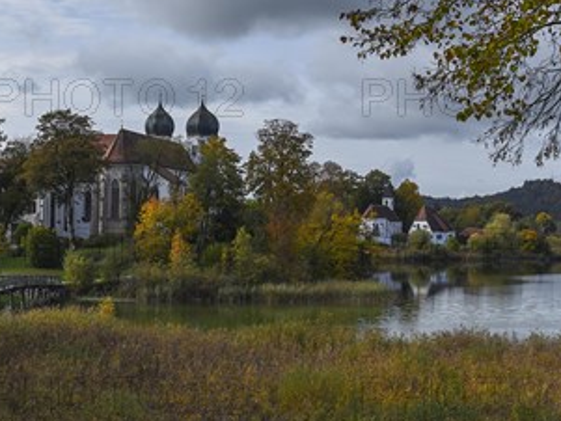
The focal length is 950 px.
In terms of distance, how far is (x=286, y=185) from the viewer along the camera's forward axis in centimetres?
6228

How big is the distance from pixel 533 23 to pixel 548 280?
222 ft

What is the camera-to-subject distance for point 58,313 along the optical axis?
96.4ft

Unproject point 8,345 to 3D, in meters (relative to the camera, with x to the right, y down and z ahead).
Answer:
(-6.32, 3.16, 21.78)

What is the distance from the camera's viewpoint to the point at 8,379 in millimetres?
16074

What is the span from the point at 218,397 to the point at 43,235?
5370 centimetres

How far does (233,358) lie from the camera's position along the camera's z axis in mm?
19898

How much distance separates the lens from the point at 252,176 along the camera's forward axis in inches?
2469

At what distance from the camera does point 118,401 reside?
44.7ft

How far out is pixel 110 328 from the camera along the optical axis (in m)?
25.2

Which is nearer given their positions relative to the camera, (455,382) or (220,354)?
(455,382)

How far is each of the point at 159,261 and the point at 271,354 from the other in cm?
4022

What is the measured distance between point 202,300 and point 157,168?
25086 millimetres

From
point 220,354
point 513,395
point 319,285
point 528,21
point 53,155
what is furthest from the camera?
point 53,155

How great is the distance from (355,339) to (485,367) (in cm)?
529

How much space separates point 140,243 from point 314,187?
12.4 m

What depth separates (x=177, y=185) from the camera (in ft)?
244

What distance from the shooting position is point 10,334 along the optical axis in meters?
23.9

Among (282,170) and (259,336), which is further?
(282,170)

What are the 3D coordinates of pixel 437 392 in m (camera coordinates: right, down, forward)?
(2.37, 2.77, 15.17)

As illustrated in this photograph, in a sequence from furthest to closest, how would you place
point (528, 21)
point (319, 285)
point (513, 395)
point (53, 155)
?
point (53, 155) → point (319, 285) → point (513, 395) → point (528, 21)

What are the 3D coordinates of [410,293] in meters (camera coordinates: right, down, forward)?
(7.75, 4.94, 58.84)

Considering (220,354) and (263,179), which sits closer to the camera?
(220,354)
